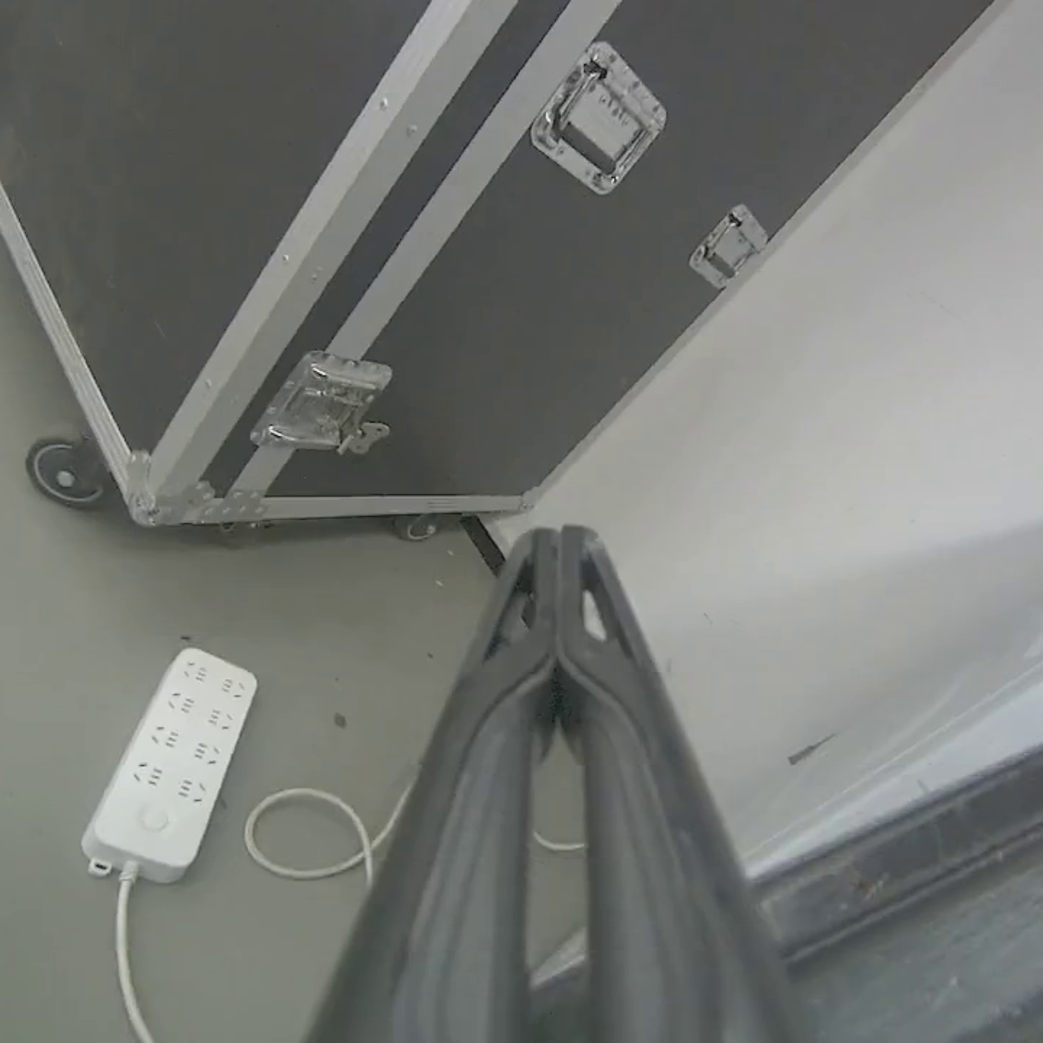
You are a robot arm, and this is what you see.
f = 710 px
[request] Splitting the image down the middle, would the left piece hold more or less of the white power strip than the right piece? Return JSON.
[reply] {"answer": "more"}
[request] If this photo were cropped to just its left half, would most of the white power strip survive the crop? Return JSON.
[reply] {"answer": "yes"}
